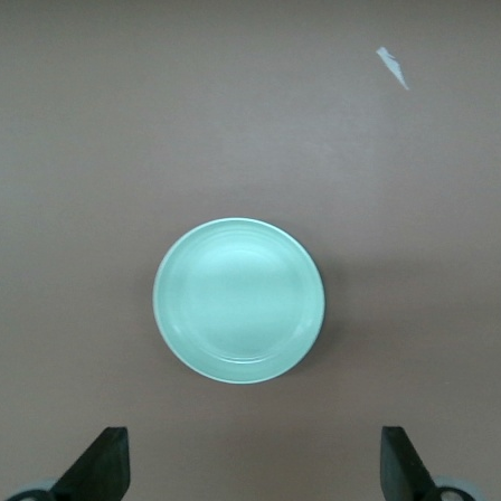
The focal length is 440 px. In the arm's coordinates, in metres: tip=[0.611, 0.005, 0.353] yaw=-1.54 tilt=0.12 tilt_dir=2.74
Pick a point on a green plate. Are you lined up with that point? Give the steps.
Green plate: at (238, 293)
Spot straight below the gripper: (289, 266)
Error right in the image ≈ -0.062 m
Error up in the image ≈ -0.033 m
Image right, in the arm's axes = (cos(yaw), sin(yaw)) = (cos(-1.54), sin(-1.54)) = (0.031, -1.000)
Image up, in the arm's axes = (-sin(yaw), cos(yaw)) = (1.000, 0.031)
Move = error right × image right + error up × image up = -0.062 × (0.031, -1.000) + (-0.033) × (1.000, 0.031) = (-0.035, 0.061) m
Goal = tip + move = (0.611, 0.005) + (-0.035, 0.061) = (0.576, 0.066) m
Distance to move = √((-0.035)² + 0.061²) = 0.070 m
Lined up (within 0.02 m)? 0.070 ≥ 0.02, so no
